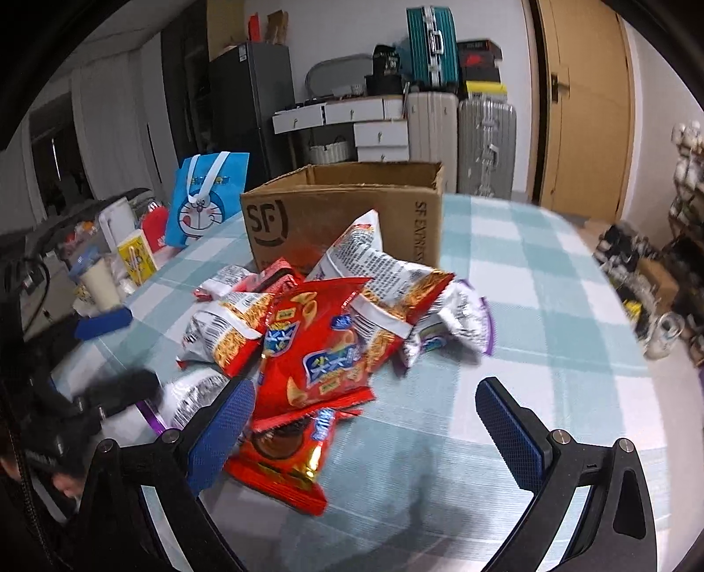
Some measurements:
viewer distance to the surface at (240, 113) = 170.5 centimetres.
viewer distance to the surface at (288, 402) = 15.0 centimetres.
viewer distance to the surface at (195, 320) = 20.4 centimetres.
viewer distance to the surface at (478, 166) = 148.9 centimetres.
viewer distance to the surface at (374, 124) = 155.7 centimetres.
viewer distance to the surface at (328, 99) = 163.4 centimetres.
